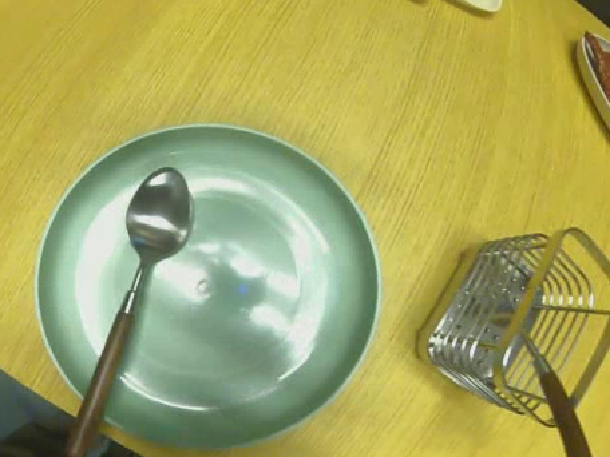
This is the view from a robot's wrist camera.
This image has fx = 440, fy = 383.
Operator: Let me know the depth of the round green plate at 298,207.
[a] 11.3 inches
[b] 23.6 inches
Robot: a
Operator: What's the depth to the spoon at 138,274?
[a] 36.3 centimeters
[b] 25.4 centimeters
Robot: b
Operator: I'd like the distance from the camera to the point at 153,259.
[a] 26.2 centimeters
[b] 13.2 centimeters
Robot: a
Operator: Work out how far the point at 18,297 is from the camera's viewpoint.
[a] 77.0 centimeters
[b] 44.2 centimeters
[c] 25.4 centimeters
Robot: c
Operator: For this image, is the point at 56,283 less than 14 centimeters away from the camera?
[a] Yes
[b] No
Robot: b
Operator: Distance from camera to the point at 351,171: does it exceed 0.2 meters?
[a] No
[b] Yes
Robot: b
